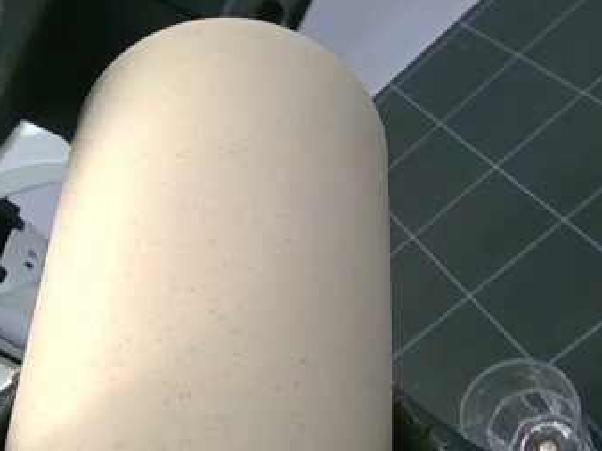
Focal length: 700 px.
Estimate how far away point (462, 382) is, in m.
0.62
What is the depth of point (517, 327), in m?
0.62
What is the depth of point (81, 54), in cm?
20.5
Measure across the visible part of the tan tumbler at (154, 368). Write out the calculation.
Physical size ≈ 6.0 cm
Opposite edges: (24, 368), (389, 368)
Apparent size = 389 − 24 = 365 px
